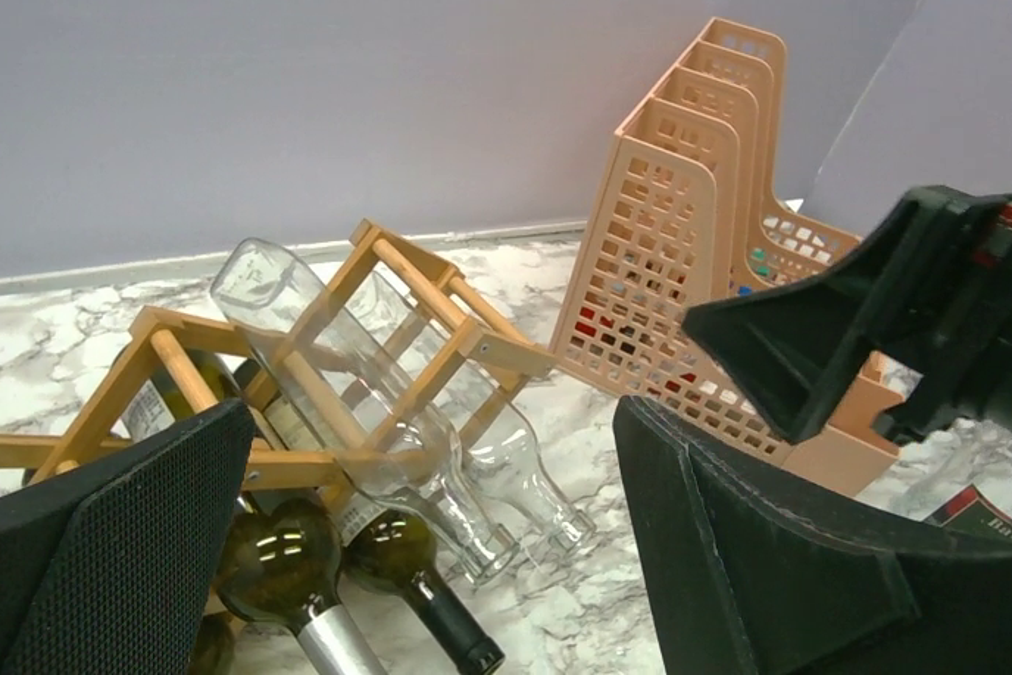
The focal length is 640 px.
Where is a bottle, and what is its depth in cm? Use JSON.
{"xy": [277, 571], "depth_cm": 34.0}
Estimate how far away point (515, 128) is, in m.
0.744
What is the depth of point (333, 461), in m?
0.350
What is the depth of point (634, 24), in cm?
68.7
